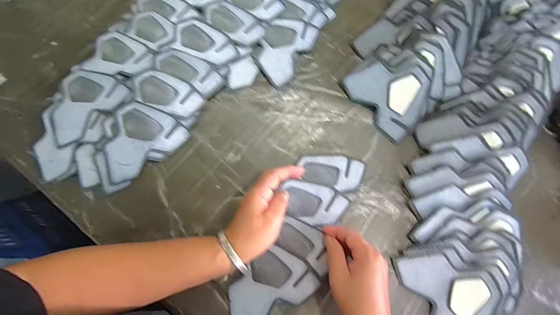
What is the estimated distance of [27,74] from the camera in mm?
441

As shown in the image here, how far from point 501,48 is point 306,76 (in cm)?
29.0

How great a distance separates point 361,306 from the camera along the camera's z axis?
0.294 m

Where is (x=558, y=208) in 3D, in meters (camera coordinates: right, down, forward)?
(0.402, 0.074, 0.398)

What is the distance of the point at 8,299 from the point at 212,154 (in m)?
0.257

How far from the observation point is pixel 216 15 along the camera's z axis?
463 millimetres

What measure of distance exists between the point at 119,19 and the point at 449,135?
22.22 inches

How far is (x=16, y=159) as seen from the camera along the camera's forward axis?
0.412m

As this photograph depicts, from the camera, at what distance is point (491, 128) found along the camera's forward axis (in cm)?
37.2

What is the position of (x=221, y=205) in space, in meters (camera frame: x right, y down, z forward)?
(-0.084, 0.069, 0.398)

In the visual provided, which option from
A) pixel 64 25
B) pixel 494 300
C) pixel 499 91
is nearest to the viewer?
pixel 494 300

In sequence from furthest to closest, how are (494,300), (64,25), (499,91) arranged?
(64,25)
(499,91)
(494,300)

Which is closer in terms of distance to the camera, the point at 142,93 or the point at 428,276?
the point at 428,276

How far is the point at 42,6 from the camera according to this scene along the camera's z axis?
1.548 feet

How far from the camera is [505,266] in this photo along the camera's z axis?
1.139ft

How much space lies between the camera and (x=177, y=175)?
410 mm

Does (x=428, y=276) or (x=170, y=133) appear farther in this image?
(x=170, y=133)

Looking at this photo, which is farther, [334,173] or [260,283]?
[334,173]

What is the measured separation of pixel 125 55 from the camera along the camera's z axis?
434 millimetres

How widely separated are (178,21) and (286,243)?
0.391m

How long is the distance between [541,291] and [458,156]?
0.209m

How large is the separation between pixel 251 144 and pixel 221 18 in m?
0.221

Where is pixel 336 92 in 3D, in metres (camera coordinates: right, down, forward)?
(0.094, -0.108, 0.456)
